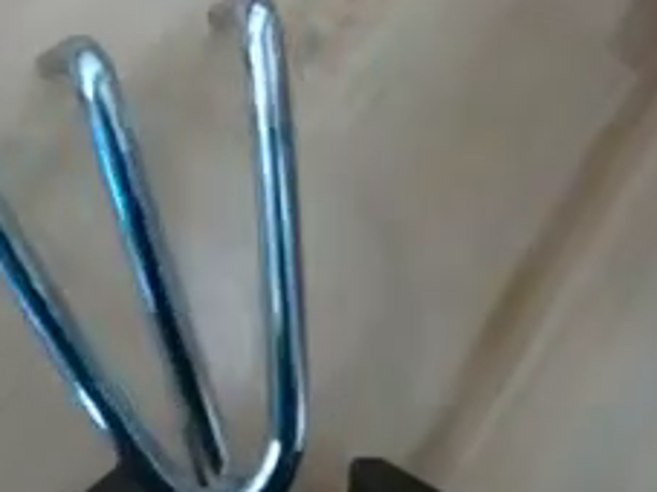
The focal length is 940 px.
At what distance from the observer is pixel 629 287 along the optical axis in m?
0.123

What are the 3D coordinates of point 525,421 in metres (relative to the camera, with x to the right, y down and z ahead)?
(0.023, 0.021, 0.117)

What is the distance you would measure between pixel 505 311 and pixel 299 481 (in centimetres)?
3.2

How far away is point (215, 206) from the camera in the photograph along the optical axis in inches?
3.95

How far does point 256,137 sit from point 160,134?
1.1 cm

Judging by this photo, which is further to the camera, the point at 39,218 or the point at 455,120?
the point at 455,120

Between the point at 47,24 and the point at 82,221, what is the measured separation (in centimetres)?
2.2

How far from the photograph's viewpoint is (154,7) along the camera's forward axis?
10.3 cm

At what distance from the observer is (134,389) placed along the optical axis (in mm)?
96

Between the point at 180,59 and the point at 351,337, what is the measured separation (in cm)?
3.7

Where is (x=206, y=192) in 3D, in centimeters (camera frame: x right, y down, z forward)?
(-1.3, -0.6, 10.0)

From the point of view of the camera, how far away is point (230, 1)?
0.106m

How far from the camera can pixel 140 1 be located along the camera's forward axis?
10.3 centimetres

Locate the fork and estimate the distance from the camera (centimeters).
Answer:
(172,348), 9.6 centimeters

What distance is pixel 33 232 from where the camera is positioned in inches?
3.68

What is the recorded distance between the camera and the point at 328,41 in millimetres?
110
